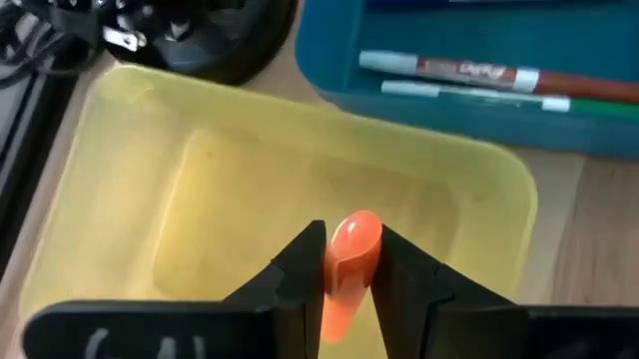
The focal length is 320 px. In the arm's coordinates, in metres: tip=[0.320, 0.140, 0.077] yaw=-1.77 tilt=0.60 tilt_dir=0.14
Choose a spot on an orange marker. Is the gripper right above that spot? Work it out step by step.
Orange marker: pixel (346, 268)
Going straight down, the gripper lands at: (351, 238)
Gap right in the image ≈ 0.002 m
Gap up in the image ≈ -0.009 m
Image right, in the arm's axes = (cos(yaw), sin(yaw)) = (cos(-1.77), sin(-1.77)) = (-0.198, -0.980)
Image up, in the arm's axes = (-sin(yaw), cos(yaw)) = (0.980, -0.198)
Move = gap right × image right + gap up × image up = 0.002 × (-0.198, -0.980) + (-0.009) × (0.980, -0.198) = (-0.009, 0.000) m
Target = tip + move = (0.320, 0.140) + (-0.009, 0.000) = (0.311, 0.140) m
Distance to move = √((-0.009)² + 0.000²) = 0.009 m
Lined up (within 0.02 m)? 0.009 < 0.02, so yes
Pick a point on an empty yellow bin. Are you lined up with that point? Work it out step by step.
Empty yellow bin: pixel (121, 200)
Going straight down, the gripper lands at: (351, 238)
Gap right in the image ≈ -0.135 m
Gap up in the image ≈ 0.024 m
Image right, in the arm's axes = (cos(yaw), sin(yaw)) = (cos(-1.77), sin(-1.77)) = (-0.198, -0.980)
Image up, in the arm's axes = (-sin(yaw), cos(yaw)) = (0.980, -0.198)
Move = gap right × image right + gap up × image up = -0.135 × (-0.198, -0.980) + 0.024 × (0.980, -0.198) = (0.050, 0.128) m
Target = tip + move = (0.320, 0.140) + (0.050, 0.128) = (0.370, 0.268) m
Distance to move = √(0.050² + 0.128²) = 0.137 m
Lined up (within 0.02 m)? 0.137 ≥ 0.02, so no
